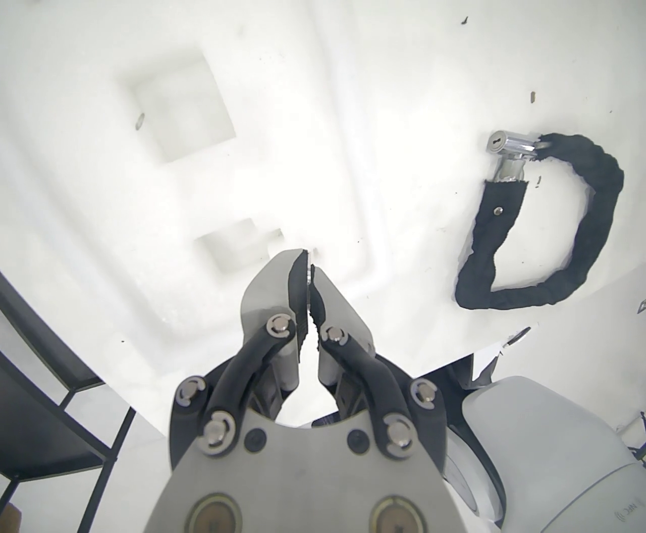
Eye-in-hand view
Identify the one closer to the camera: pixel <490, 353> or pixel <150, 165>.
pixel <150, 165>
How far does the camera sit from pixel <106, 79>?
114 millimetres
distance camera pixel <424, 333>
286 millimetres
